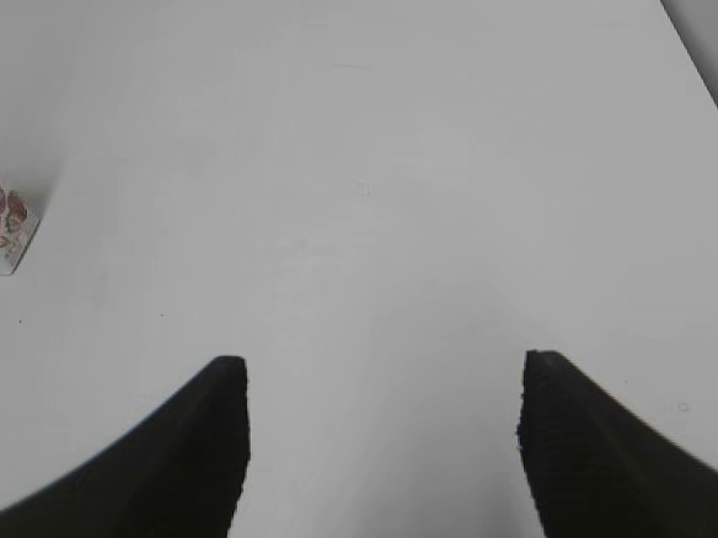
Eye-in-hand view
Sideways, where's the bottle located at (11, 226) compared to the fingertips?
A) left: 0.255 metres
B) right: 0.255 metres
A)
How much more forward travel do the fingers need to be level with the bottle located at (11, 226)?
A) 0.305 metres
B) 0.645 metres
A)
